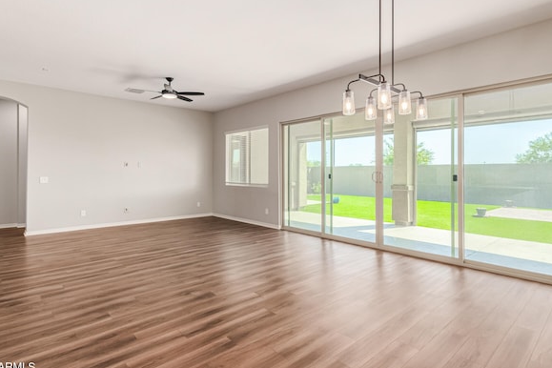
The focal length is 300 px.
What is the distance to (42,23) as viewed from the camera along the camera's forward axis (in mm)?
3452

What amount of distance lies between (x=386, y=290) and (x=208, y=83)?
4.80 meters

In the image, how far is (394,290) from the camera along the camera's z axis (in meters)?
3.21

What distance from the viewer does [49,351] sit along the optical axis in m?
2.06

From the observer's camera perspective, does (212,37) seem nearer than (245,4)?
No

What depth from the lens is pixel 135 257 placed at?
440 centimetres

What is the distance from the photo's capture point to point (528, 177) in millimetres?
3677

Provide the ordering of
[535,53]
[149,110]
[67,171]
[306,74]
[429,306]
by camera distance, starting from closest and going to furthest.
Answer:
[429,306] → [535,53] → [306,74] → [67,171] → [149,110]

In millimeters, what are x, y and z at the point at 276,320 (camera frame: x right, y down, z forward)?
(7, 1144, 2523)

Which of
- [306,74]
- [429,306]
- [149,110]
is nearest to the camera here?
[429,306]

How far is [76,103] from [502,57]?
7.64 m

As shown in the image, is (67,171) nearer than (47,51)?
No

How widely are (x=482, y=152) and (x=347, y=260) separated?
231cm

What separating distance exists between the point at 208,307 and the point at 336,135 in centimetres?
402

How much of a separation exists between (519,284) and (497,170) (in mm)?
1392

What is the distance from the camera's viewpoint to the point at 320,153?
236 inches

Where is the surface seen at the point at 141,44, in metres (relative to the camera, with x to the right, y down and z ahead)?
(-1.82, -1.89, 4.03)

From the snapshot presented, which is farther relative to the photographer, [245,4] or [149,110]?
[149,110]

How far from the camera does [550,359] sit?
2.04 meters

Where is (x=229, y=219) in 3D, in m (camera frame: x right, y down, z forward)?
(-1.26, 0.96, 8.08)

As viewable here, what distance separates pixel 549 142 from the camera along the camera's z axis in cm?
353

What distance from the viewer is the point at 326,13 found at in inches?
129

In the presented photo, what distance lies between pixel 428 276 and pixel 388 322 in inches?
57.8
